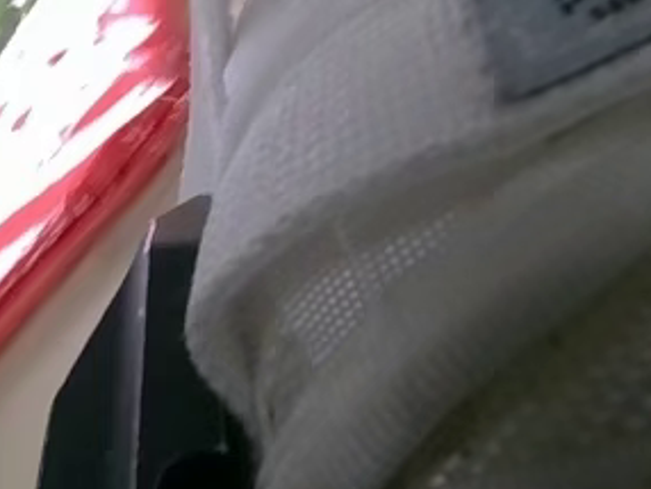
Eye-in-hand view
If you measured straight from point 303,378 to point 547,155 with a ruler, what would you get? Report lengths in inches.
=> Straight line: 0.8 in.
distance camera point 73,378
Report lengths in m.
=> That's 0.071 m.
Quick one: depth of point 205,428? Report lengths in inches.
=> 2.5 in, roughly.
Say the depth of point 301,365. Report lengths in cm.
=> Depth: 5.9 cm.
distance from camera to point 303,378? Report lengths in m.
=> Maybe 0.058 m.
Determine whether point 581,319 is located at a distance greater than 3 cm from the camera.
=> Yes
